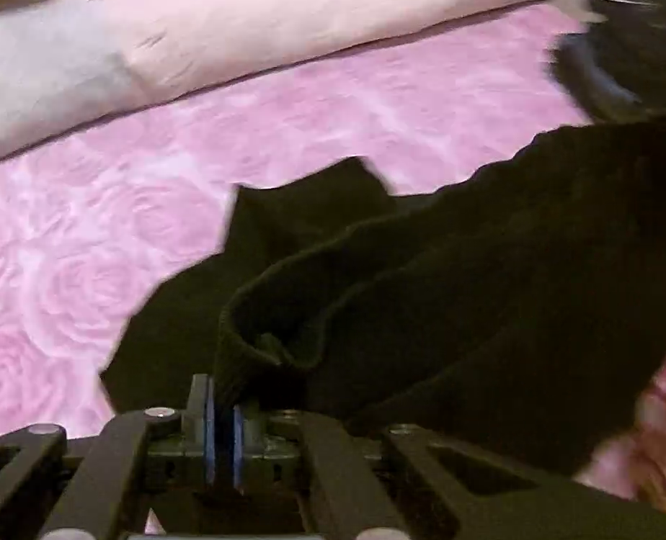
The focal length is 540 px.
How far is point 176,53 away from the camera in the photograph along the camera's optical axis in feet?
2.04

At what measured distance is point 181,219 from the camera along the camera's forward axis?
54.0 centimetres

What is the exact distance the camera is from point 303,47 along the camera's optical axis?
73.0 cm

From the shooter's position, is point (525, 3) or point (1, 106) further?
point (525, 3)

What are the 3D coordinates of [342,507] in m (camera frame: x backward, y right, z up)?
(-0.071, 0.002, -0.033)

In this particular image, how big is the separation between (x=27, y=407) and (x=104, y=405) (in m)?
0.07

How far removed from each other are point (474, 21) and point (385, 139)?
0.53 metres

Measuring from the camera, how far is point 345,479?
80 millimetres

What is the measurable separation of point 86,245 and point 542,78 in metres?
0.83

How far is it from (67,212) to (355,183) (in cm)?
31.4

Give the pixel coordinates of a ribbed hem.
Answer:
[275,353]

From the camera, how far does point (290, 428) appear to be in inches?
4.16

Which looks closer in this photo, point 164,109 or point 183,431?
point 183,431

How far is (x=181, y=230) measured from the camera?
0.53 metres

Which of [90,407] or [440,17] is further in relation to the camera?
[440,17]

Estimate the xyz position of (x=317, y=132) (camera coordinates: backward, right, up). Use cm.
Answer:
(-66.5, -1.7, 17.5)

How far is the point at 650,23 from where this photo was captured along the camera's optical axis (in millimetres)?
691

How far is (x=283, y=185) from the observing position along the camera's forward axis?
57.5 cm
